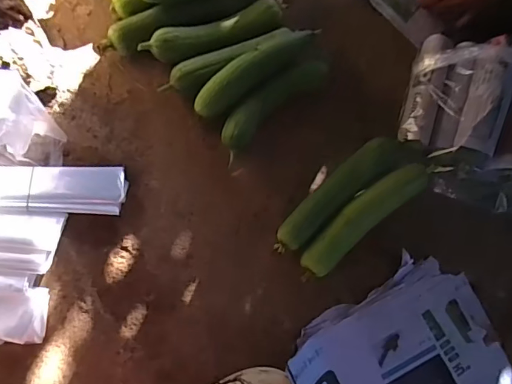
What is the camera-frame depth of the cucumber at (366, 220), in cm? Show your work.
Edges: (304, 268), (422, 164)
Actual size parallel to the image plane ≈ 25.5 cm
Apparent size = √((422 - 304)² + (268 - 164)²) = 157 px
Focal length ≈ 430 px
Distance = focal length × actual size / apparent size = 430 × 25.5 / 157 = 69.8 cm
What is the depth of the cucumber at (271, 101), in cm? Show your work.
Edges: (222, 142), (322, 60)
Actual size parallel to the image plane ≈ 21.4 cm
Apparent size = √((322 - 222)² + (142 - 60)²) = 129 px
Distance = focal length × actual size / apparent size = 430 × 21.4 / 129 = 71.3 cm
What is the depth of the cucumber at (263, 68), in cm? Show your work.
Edges: (198, 115), (312, 30)
Actual size parallel to the image plane ≈ 23.1 cm
Apparent size = √((312 - 198)² + (115 - 30)²) = 142 px
Distance = focal length × actual size / apparent size = 430 × 23.1 / 142 = 70.0 cm
